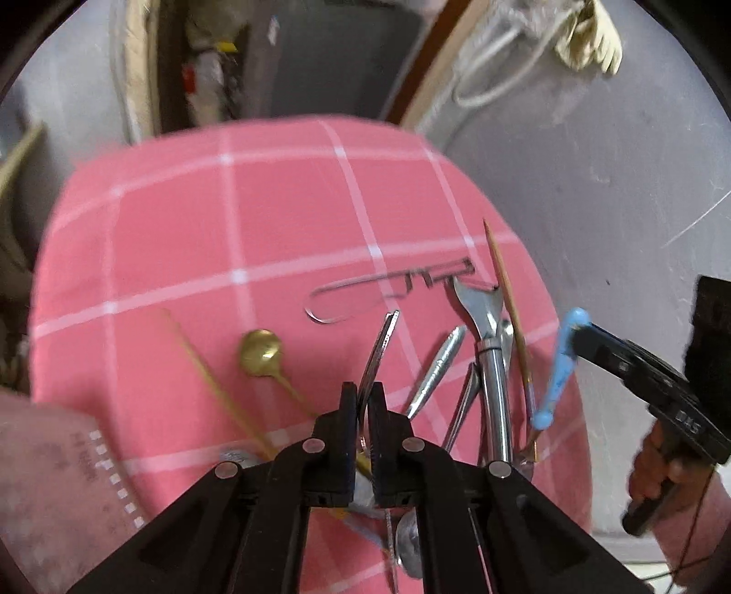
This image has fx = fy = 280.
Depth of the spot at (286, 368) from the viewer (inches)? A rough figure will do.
7in.
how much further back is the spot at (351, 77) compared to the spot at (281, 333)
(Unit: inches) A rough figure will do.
22in.
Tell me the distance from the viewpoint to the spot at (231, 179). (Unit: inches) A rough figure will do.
7in.
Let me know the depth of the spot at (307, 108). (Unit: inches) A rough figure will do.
32in.
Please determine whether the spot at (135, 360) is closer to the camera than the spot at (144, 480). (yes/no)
No.
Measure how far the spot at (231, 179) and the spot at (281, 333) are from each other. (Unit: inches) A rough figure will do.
5in.
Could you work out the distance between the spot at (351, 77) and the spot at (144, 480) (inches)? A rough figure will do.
46in.
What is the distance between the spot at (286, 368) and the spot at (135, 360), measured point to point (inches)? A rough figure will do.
4in.
